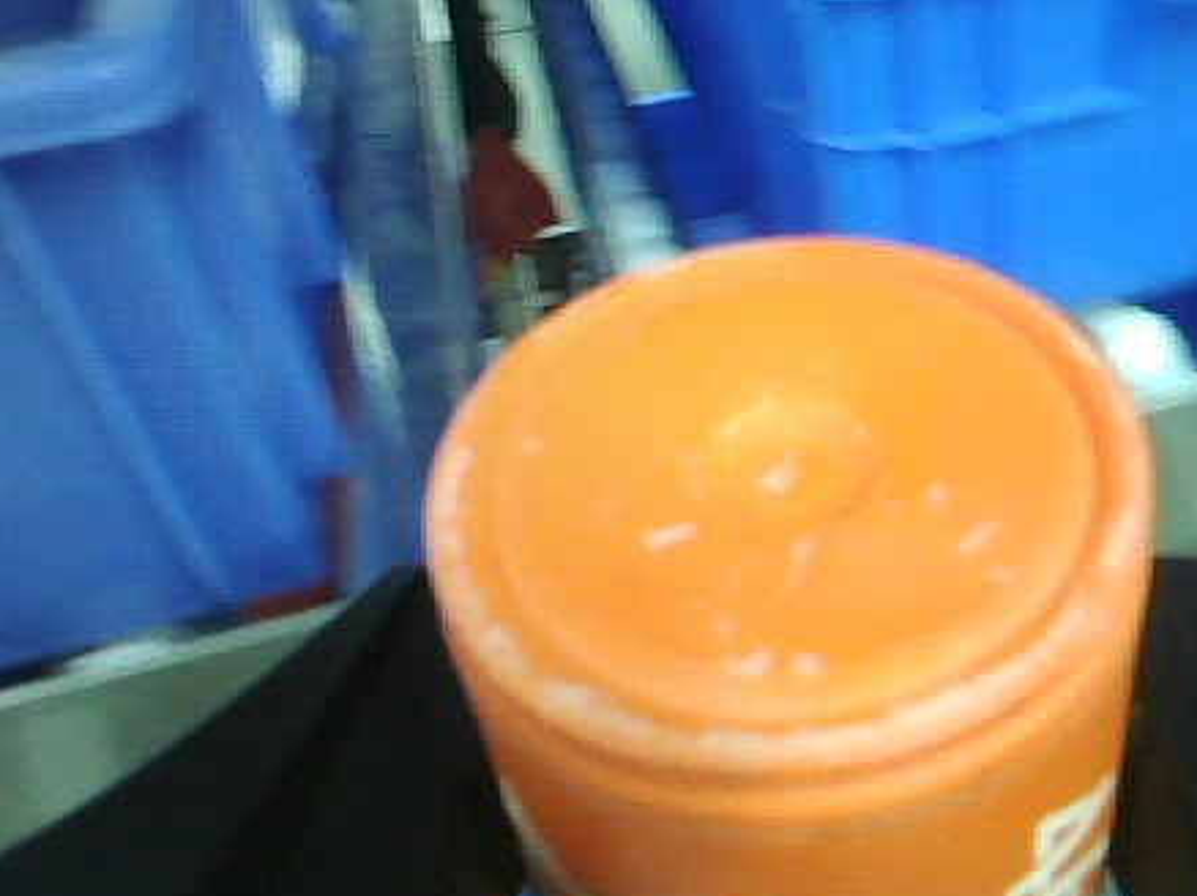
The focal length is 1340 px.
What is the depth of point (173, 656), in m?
0.34
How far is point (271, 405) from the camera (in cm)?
35.3
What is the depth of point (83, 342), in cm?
30.9
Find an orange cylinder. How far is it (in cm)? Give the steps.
Location: (791, 490)
Edge pixels: (438, 609), (1146, 609)
Apparent size = 1146 - 438 = 708 px
Physical size ~ 4.4 cm
Distance from the camera = focal length * physical size / apparent size = 1340 * 4.4 / 708 = 8.3 cm
